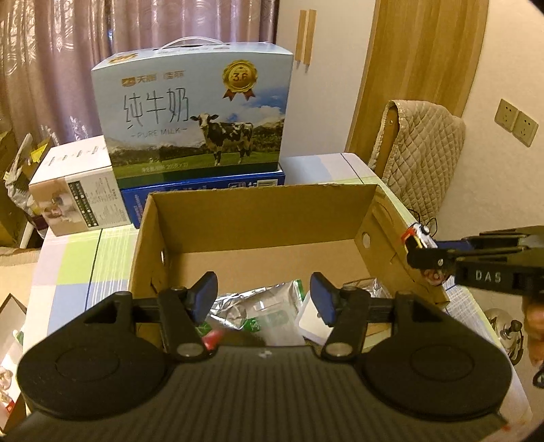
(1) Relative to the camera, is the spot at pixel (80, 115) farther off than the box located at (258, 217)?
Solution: yes
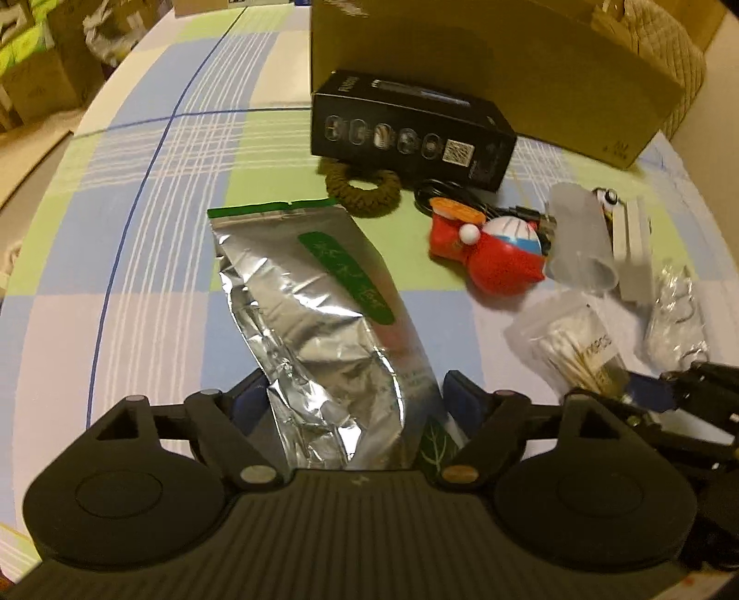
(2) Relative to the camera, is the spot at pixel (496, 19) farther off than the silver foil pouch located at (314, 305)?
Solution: yes
